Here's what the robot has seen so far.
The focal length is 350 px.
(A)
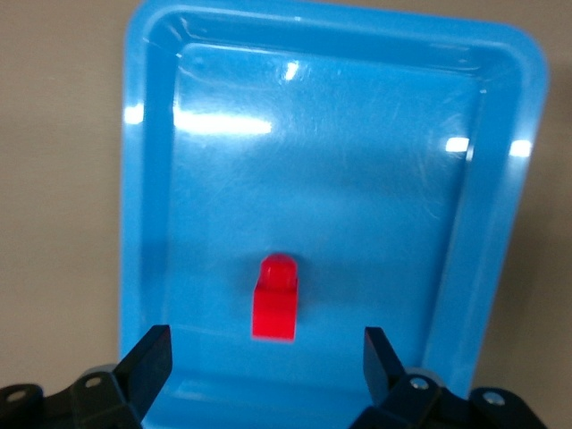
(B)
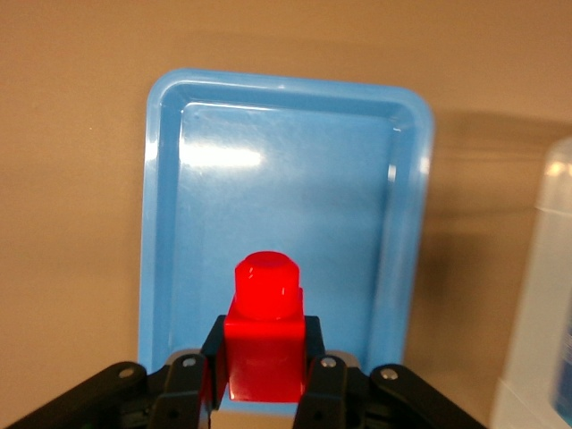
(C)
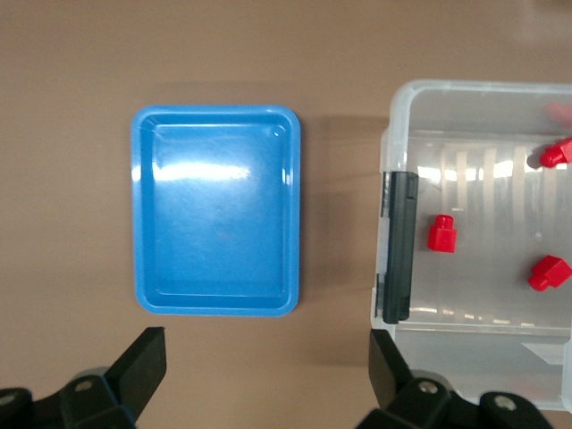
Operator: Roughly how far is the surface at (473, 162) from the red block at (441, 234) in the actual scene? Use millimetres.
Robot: Around 133 mm.
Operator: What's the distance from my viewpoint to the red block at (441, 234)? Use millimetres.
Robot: Around 532 mm.
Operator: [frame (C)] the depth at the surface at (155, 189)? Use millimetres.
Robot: Around 572 mm.
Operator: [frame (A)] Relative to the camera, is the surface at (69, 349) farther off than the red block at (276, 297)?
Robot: Yes.
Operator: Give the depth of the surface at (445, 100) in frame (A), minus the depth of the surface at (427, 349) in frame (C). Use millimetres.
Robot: -289 mm.
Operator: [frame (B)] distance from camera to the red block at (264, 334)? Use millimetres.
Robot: Around 133 mm.
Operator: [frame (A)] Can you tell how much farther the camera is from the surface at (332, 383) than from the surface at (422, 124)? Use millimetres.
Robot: Around 47 mm.
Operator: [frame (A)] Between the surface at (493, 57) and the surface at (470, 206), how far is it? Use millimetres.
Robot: Around 98 mm.
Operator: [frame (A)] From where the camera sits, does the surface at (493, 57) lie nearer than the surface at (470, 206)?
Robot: Yes.
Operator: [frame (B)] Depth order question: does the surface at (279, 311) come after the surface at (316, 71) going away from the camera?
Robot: No.
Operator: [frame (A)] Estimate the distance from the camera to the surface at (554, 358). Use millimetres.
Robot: Around 281 mm.
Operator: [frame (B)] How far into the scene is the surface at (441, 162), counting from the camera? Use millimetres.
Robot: Around 349 mm.
